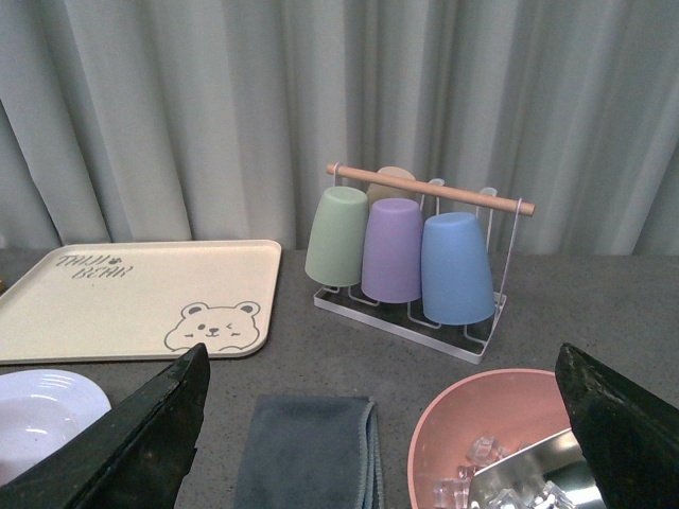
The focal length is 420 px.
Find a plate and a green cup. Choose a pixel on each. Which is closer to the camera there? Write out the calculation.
Plate: at (48, 405), depth ≈ 41.8 cm
Green cup: at (341, 220), depth ≈ 48.5 cm
Comparison: 41.8 < 48.5
Closer: plate
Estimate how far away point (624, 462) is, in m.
0.079
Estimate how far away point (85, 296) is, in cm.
60.7
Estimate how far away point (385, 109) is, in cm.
64.3
